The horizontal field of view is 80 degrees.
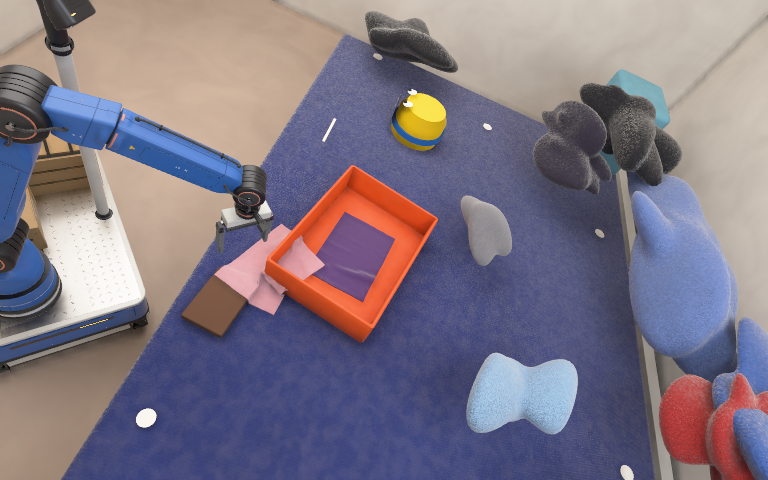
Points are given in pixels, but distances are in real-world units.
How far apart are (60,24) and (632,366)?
230.9 cm

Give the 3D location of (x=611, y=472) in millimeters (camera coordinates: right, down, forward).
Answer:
(839, 858, 1677)

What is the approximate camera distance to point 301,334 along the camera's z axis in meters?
1.597

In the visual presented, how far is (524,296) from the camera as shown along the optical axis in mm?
2026

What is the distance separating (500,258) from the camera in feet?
6.924

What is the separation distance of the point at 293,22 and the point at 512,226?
2.327m

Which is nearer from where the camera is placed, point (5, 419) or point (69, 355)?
point (5, 419)

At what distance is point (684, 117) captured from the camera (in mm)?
3171

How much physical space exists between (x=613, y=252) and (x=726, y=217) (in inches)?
27.33

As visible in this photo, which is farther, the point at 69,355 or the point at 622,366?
the point at 622,366

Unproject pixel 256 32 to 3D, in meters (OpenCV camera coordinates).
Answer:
(-0.892, -1.451, 3.178)

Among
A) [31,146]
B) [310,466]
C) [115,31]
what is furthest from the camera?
[115,31]

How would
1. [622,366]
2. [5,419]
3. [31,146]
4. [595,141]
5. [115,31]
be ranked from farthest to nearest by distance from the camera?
[115,31], [595,141], [622,366], [5,419], [31,146]

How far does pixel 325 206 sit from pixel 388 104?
2.951ft

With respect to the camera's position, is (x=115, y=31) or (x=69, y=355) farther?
(x=115, y=31)

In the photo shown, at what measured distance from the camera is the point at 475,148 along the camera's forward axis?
8.280ft

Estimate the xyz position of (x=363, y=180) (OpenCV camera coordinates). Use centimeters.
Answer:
(-8.9, -25.8, 197.1)

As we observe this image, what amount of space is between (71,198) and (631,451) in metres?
2.382

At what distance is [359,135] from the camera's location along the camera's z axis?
228.0 cm

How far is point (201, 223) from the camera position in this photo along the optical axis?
7.208ft

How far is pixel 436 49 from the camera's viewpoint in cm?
240.2

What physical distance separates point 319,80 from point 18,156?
5.424 feet

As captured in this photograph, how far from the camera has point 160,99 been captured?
2556mm
